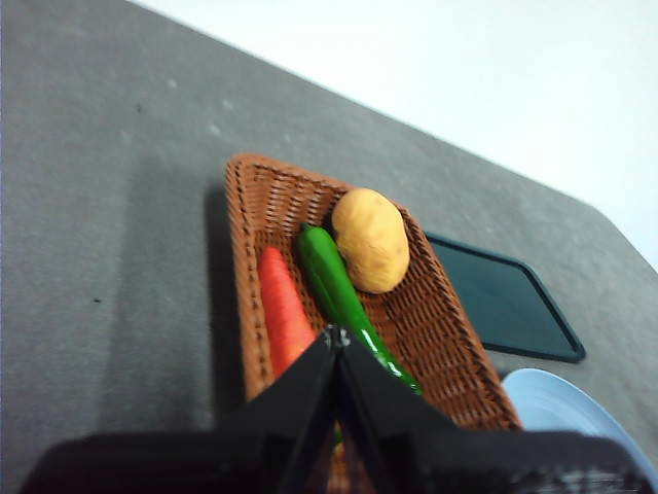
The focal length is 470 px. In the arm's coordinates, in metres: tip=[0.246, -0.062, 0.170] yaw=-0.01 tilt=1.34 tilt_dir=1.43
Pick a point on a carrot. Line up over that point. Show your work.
Carrot: pixel (285, 322)
Going straight down, the gripper lands: below the image
Gap right in the image ~ 0.026 m
Gap up in the image ~ 0.121 m
Image right, in the arm's axes = (cos(yaw), sin(yaw)) = (cos(-0.01), sin(-0.01)) = (1.000, -0.010)
Image up, in the arm's axes = (-sin(yaw), cos(yaw)) = (0.010, 1.000)
Move = gap right * image right + gap up * image up = 0.026 * (1.000, -0.010) + 0.121 * (0.010, 1.000) = (0.027, 0.121) m
Goal = tip + move = (0.246, -0.062) + (0.027, 0.121) = (0.273, 0.059) m
Distance to move = sqrt(0.027**2 + 0.121**2) = 0.124 m
Already lined up (within 0.02 m)? 0.124 >= 0.02, so no
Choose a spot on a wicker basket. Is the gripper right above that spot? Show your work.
Wicker basket: pixel (262, 197)
Going straight down, the gripper lands: below the image
Gap right in the image ~ -0.008 m
Gap up in the image ~ 0.256 m
Image right, in the arm's axes = (cos(yaw), sin(yaw)) = (cos(-0.01), sin(-0.01)) = (1.000, -0.010)
Image up, in the arm's axes = (-sin(yaw), cos(yaw)) = (0.010, 1.000)
Move = gap right * image right + gap up * image up = -0.008 * (1.000, -0.010) + 0.256 * (0.010, 1.000) = (-0.005, 0.256) m
Goal = tip + move = (0.246, -0.062) + (-0.005, 0.256) = (0.241, 0.194) m
Distance to move = sqrt((-0.005)**2 + 0.256**2) = 0.256 m
Lined up (within 0.02 m)? 0.256 >= 0.02, so no
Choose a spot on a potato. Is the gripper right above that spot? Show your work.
Potato: pixel (370, 240)
Going straight down, the gripper lands: below the image
Gap right in the image ~ 0.081 m
Gap up in the image ~ 0.219 m
Image right, in the arm's axes = (cos(yaw), sin(yaw)) = (cos(-0.01), sin(-0.01)) = (1.000, -0.010)
Image up, in the arm's axes = (-sin(yaw), cos(yaw)) = (0.010, 1.000)
Move = gap right * image right + gap up * image up = 0.081 * (1.000, -0.010) + 0.219 * (0.010, 1.000) = (0.083, 0.218) m
Goal = tip + move = (0.246, -0.062) + (0.083, 0.218) = (0.329, 0.156) m
Distance to move = sqrt(0.083**2 + 0.218**2) = 0.233 m
Lined up (within 0.02 m)? 0.233 >= 0.02, so no
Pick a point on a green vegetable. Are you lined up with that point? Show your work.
Green vegetable: pixel (339, 291)
Going straight down, the gripper lands: below the image
Gap right in the image ~ 0.067 m
Gap up in the image ~ 0.177 m
Image right, in the arm's axes = (cos(yaw), sin(yaw)) = (cos(-0.01), sin(-0.01)) = (1.000, -0.010)
Image up, in the arm's axes = (-sin(yaw), cos(yaw)) = (0.010, 1.000)
Move = gap right * image right + gap up * image up = 0.067 * (1.000, -0.010) + 0.177 * (0.010, 1.000) = (0.069, 0.176) m
Goal = tip + move = (0.246, -0.062) + (0.069, 0.176) = (0.315, 0.114) m
Distance to move = sqrt(0.069**2 + 0.176**2) = 0.189 m
Lined up (within 0.02 m)? 0.189 >= 0.02, so no
